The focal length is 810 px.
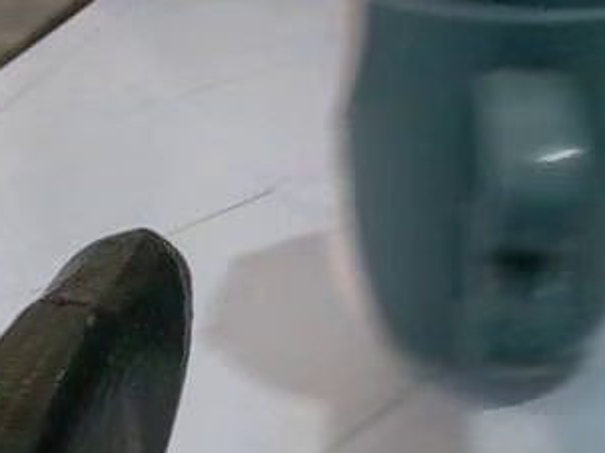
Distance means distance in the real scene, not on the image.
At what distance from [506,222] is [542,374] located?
0.063 meters

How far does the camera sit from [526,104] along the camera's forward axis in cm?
14.4

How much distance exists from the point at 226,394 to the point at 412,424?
46 mm

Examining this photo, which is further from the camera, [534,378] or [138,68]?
[138,68]

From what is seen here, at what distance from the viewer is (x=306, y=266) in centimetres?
24.8

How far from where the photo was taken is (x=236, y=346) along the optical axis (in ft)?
0.704

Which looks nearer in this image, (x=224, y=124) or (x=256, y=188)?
(x=256, y=188)

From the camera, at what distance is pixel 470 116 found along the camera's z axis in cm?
15.1

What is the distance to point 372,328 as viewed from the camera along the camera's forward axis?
21.8cm

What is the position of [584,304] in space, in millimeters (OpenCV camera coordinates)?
(59, 16, 167)

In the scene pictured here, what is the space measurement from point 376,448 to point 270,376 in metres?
0.036

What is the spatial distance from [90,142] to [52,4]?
0.261 metres

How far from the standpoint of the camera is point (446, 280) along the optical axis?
16.9 centimetres

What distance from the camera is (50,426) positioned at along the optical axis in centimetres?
6.3

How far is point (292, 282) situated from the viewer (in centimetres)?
24.1

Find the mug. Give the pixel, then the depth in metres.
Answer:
[506,160], 0.145 metres

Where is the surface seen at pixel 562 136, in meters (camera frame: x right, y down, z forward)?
(0.046, -0.016, 0.142)

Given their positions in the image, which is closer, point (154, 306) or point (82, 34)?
point (154, 306)
